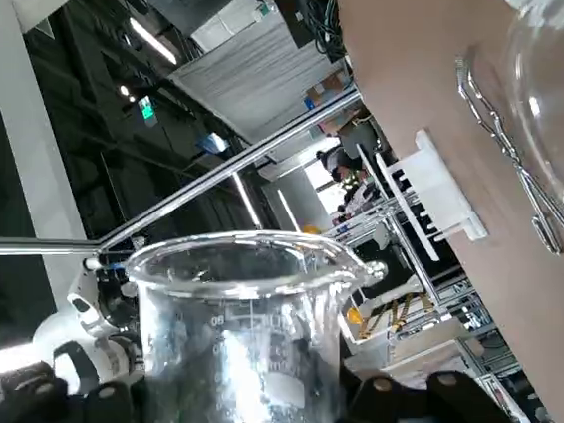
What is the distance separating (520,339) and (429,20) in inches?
29.96

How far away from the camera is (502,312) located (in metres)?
0.902

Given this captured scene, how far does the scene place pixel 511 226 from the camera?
1.674 ft

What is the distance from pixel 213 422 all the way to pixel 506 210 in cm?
49.2

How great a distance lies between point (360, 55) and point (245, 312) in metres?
0.898

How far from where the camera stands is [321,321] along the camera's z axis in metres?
0.123

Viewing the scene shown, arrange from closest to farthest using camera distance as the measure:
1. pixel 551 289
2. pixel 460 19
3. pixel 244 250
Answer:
pixel 244 250
pixel 460 19
pixel 551 289

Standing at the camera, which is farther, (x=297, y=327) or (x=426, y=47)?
(x=426, y=47)

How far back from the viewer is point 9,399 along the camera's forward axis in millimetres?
106

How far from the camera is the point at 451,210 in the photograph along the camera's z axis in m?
0.684

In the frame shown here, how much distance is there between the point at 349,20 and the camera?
2.631 ft

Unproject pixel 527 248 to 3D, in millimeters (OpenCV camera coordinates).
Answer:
(319, 48, 499)

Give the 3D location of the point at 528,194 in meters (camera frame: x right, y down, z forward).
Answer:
(0.246, -0.017, 0.383)

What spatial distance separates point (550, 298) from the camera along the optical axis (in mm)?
516

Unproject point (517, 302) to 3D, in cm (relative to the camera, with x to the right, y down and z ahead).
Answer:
(43.4, 16.8, 71.0)

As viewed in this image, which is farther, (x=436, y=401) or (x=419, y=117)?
(x=419, y=117)

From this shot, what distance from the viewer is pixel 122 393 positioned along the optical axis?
0.367 feet

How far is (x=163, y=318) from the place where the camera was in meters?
0.120

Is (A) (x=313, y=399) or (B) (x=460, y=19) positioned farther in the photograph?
(B) (x=460, y=19)

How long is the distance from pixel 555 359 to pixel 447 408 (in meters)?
0.727

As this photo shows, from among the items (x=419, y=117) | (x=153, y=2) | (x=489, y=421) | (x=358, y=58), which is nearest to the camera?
(x=489, y=421)

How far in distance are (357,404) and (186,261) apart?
0.081 metres

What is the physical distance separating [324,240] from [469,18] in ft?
0.914
